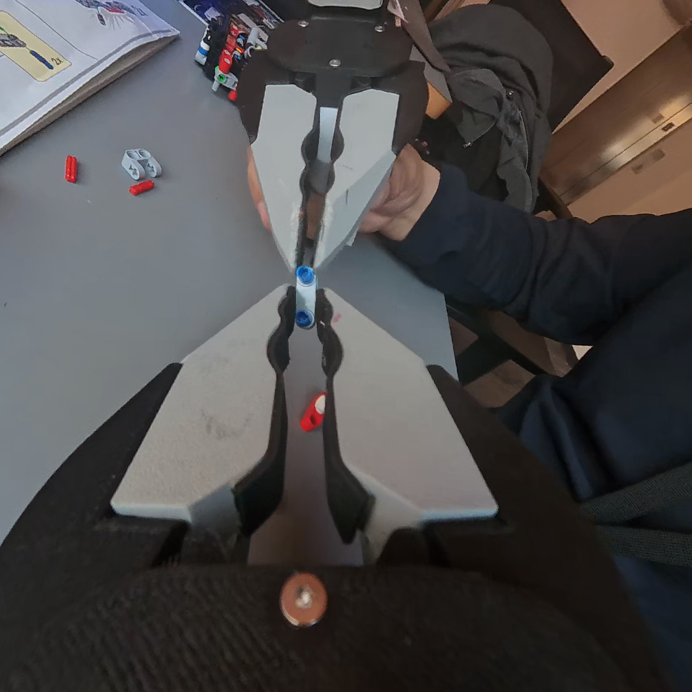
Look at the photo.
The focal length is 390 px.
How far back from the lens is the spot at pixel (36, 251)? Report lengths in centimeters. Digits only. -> 14.8
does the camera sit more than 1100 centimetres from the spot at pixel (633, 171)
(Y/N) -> N.
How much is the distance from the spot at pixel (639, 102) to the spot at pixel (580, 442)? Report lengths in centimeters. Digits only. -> 624.6
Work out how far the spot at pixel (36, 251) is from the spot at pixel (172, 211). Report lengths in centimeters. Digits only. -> 7.8
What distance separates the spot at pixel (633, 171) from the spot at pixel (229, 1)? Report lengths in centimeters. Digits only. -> 613.9
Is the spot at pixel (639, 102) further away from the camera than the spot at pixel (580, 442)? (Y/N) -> Y.
